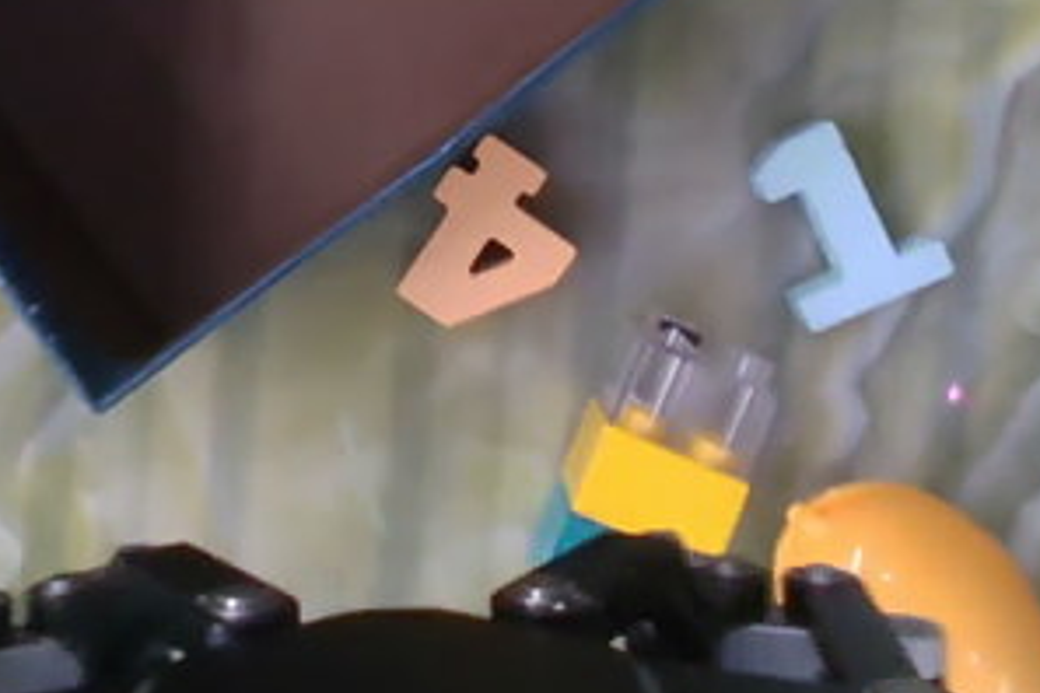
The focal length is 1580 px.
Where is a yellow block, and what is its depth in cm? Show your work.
Position in the image: (642, 488)
Edge pixels: (571, 450), (731, 536)
Apparent span = √((731 − 571)² + (536 − 450)²) = 182 px
Actual span ≈ 3.7 cm
Distance = focal length × actual span / apparent span = 1580 × 3.7 / 182 = 32.1 cm
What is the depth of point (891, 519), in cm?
32.3
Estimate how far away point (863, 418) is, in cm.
34.9
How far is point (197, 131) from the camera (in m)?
0.351
